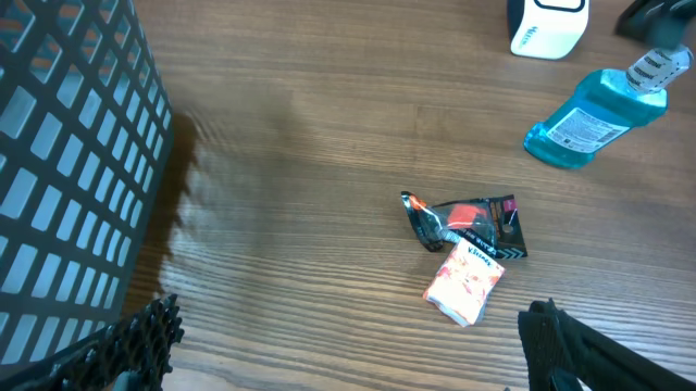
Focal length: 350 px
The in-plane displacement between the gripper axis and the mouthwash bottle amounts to 25.5 centimeters right and 0.7 centimeters up.
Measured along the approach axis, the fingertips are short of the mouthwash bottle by 26.7 centimeters.
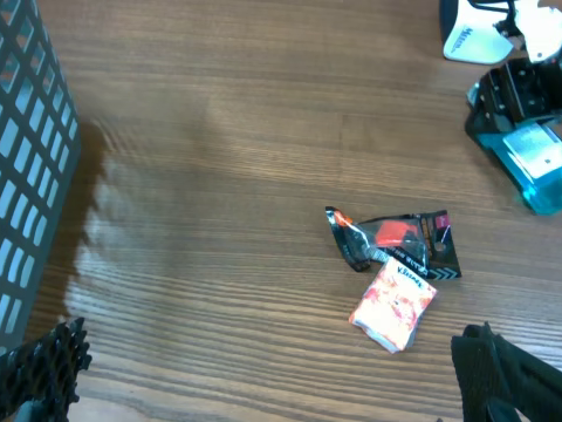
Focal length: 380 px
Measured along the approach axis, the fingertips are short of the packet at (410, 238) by 26.2 centimeters.
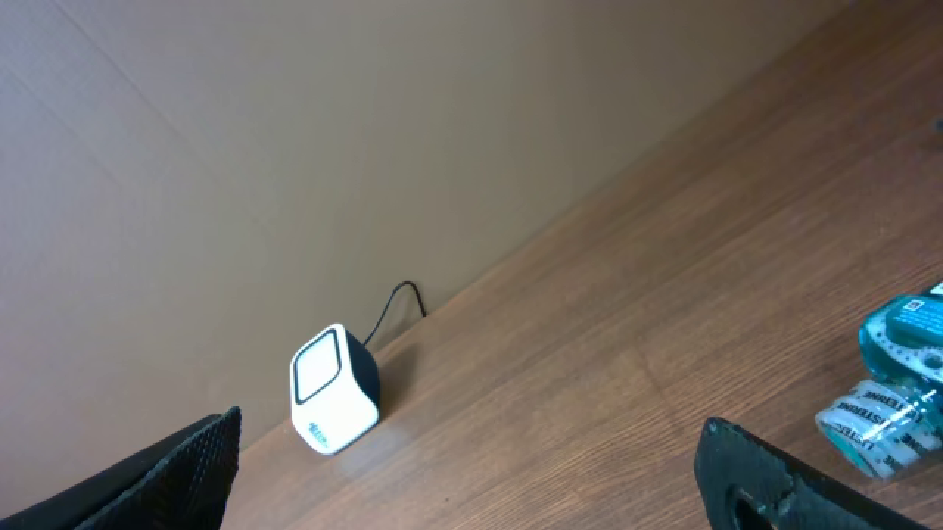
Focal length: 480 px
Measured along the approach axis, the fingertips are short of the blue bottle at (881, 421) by 7.2 centimeters.
